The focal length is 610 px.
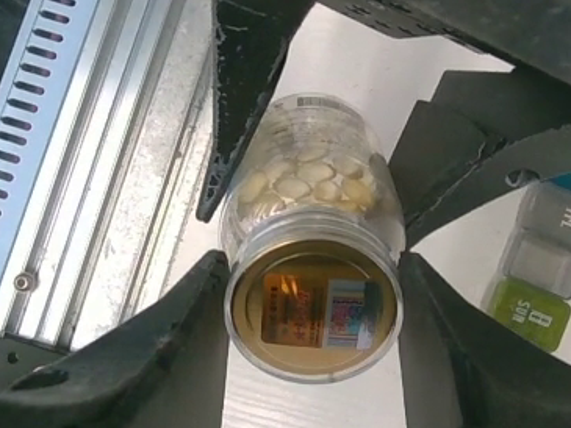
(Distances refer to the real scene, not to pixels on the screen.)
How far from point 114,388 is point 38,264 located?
0.30 m

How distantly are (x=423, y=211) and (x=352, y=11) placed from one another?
6.3 cm

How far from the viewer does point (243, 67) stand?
14.2cm

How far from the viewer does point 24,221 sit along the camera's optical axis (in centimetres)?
35.2

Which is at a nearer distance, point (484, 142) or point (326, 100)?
point (484, 142)

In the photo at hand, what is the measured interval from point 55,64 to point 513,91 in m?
0.29

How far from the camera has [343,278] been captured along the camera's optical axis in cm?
13.2

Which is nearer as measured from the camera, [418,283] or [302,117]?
[418,283]

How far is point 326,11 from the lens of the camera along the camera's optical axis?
35.1 centimetres

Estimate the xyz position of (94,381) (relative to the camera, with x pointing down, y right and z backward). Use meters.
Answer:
(0.020, -0.023, -0.075)

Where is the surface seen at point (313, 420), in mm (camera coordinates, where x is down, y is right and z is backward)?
(115, 16, -340)

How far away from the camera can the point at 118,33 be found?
0.36 m

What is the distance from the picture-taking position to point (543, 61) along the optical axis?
0.211ft

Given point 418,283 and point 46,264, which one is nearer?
point 418,283

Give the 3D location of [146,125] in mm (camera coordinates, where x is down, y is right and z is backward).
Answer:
(-51, -80, -354)

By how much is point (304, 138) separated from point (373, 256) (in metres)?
0.06

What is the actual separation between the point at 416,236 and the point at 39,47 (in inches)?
10.74

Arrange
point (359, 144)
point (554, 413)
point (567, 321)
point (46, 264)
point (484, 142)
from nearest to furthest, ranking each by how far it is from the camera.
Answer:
1. point (554, 413)
2. point (484, 142)
3. point (359, 144)
4. point (567, 321)
5. point (46, 264)

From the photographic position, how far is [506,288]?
31.7cm

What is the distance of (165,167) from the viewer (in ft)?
1.16

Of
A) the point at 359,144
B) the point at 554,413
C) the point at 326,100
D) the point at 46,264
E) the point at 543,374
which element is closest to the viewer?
the point at 554,413

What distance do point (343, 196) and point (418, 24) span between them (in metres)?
0.05

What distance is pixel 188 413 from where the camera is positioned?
0.09 meters
